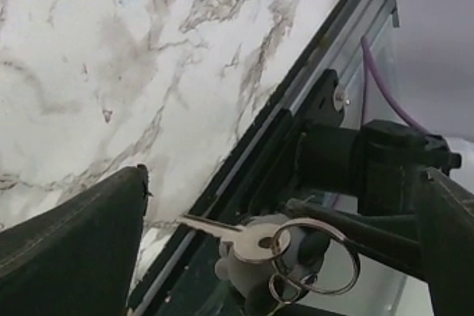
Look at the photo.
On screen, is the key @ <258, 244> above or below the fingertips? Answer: Below.
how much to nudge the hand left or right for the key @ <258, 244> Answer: 0.5 centimetres to the left.
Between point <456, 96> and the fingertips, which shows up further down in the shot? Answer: The fingertips.
